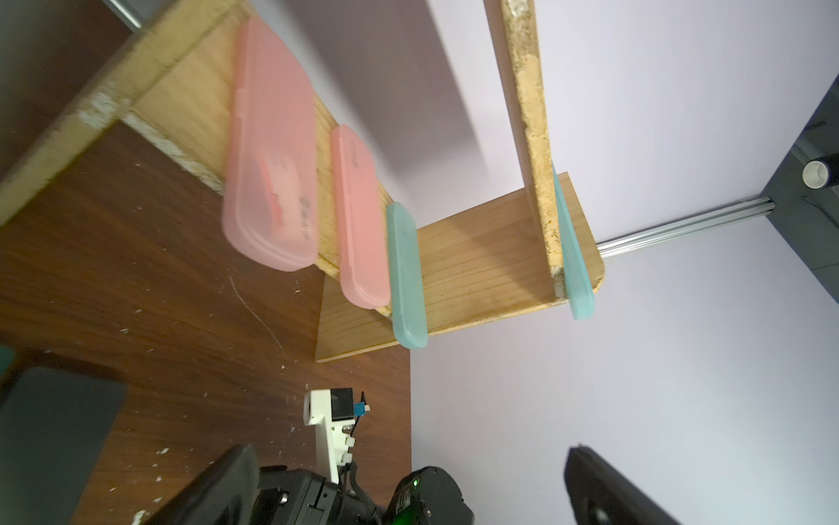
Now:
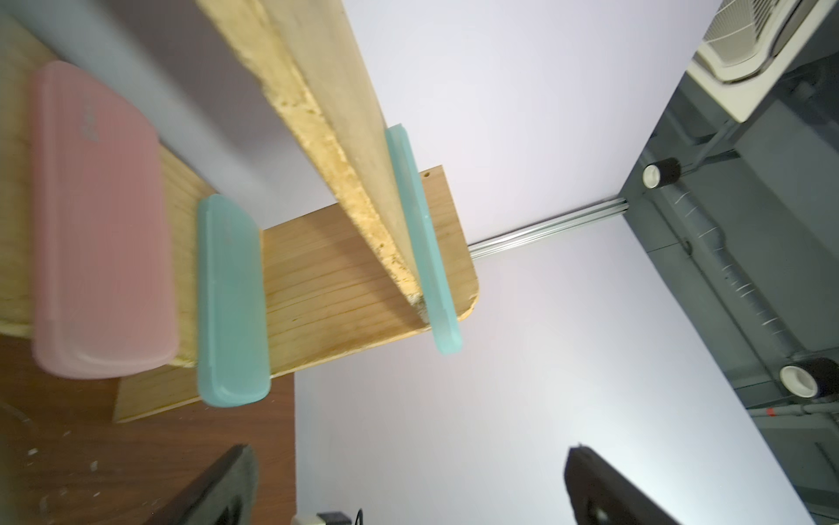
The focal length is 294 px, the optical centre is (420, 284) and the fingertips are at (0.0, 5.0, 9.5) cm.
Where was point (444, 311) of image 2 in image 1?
[583, 279]
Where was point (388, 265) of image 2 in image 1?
[547, 238]
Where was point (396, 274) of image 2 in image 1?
[550, 246]
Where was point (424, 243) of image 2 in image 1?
[566, 227]
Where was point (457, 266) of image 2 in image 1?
[585, 252]
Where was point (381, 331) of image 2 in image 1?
[515, 304]
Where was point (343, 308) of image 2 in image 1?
[481, 287]
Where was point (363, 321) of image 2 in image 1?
[499, 296]
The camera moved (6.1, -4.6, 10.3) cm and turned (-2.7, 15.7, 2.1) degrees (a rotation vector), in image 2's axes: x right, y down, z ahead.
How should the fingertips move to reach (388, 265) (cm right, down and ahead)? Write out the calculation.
In image 1: (547, 238)
Lens distortion: small
Without the rotation = (547, 238) rotated by (2.7, -15.7, -2.1) degrees = (458, 225)
Parallax in x = 458 - 388 = 70 px
Pixels from centre = 458 - 420 = 38 px
Depth = (focal length · move right - pixels from centre · move ahead) / parallax = (294 · 6.1 - 38 · 10.3) / 70 = (1793.4 - 391.4) / 70 = 1402 / 70 = 20.0 cm
Right of the camera = (x - centre x) · depth / focal length = (388 - 420) · 20.0 / 294 = -2.2 cm
Down from the camera = (y - centre y) · depth / focal length = (265 - 284) · 20.0 / 294 = -1.3 cm
Offset = (right, down, depth) - fingertips = (-2.2, -1.3, 20.0) - (0.0, 5.0, 9.5) = (-2.2, -6.3, 10.5) cm
Between the fingers? no
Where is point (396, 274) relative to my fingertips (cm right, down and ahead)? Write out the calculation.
In image 1: (550, 246)
Lens distortion: small
Without the rotation = (550, 246) rotated by (2.7, -15.7, -2.1) degrees = (461, 232)
Parallax in x = 461 - 396 = 65 px
Pixels from centre = 461 - 420 = 41 px
Depth = (focal length · move right - pixels from centre · move ahead) / parallax = (294 · 6.1 - 41 · 10.3) / 65 = (1793.4 - 422.3) / 65 = 1371.1 / 65 = 21.1 cm
Right of the camera = (x - centre x) · depth / focal length = (396 - 420) · 21.1 / 294 = -1.7 cm
Down from the camera = (y - centre y) · depth / focal length = (274 - 284) · 21.1 / 294 = -0.7 cm
Offset = (right, down, depth) - fingertips = (-1.7, -0.7, 21.1) - (0.0, 5.0, 9.5) = (-1.7, -5.7, 11.6) cm
Between the fingers? no
